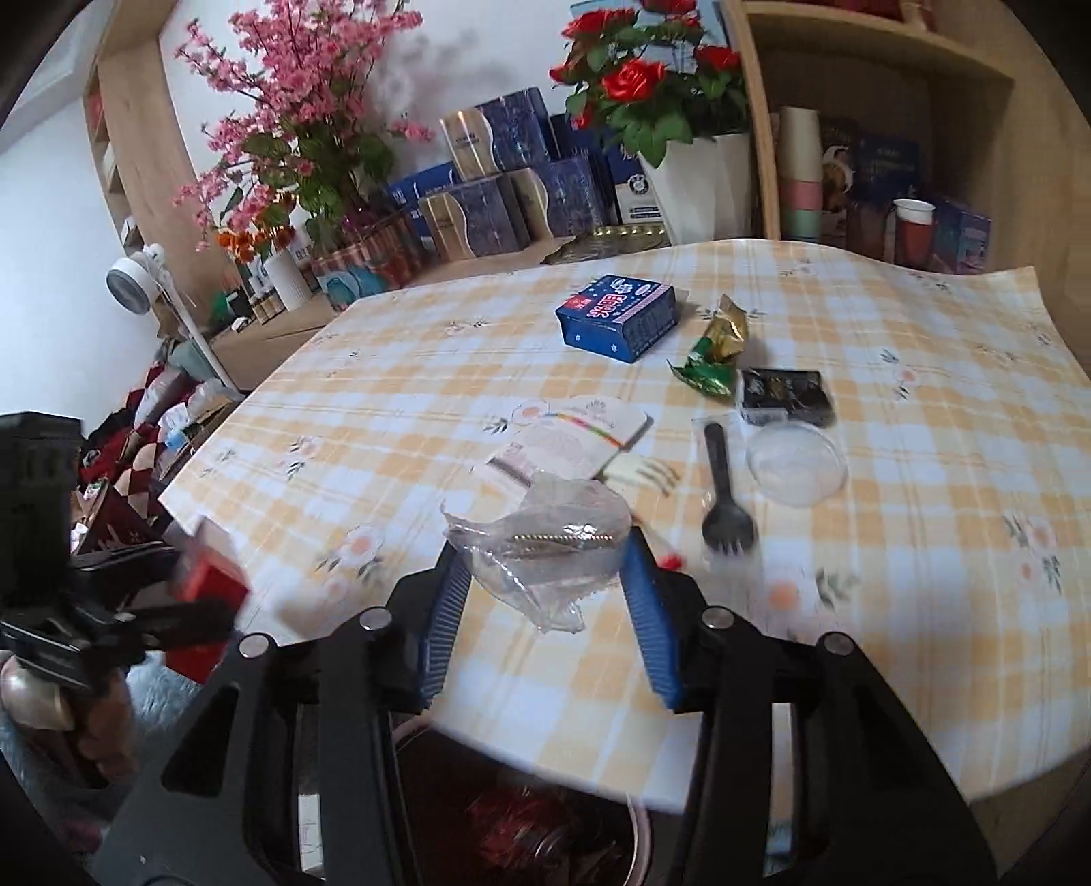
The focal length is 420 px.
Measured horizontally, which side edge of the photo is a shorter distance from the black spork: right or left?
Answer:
Right.
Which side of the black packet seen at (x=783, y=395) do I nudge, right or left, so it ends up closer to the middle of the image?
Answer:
Right.
